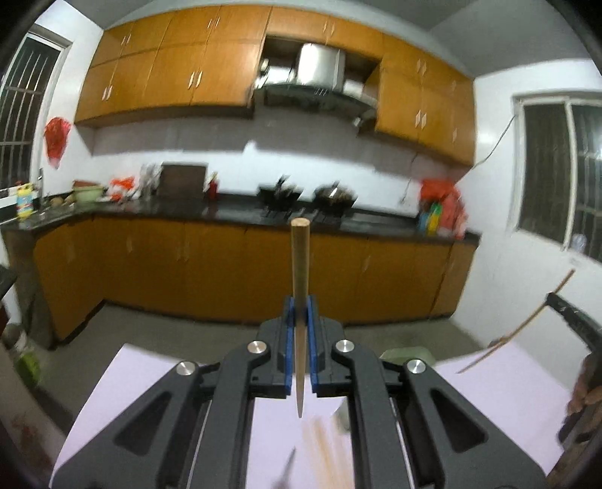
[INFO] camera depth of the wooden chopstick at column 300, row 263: 94mm
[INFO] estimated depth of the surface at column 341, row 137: 1770mm
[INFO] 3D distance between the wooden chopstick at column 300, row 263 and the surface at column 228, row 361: 48mm
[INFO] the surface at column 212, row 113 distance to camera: 1451mm
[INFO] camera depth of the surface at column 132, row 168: 1545mm
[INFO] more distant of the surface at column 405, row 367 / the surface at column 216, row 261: The surface at column 216, row 261
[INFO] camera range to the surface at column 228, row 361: 68mm
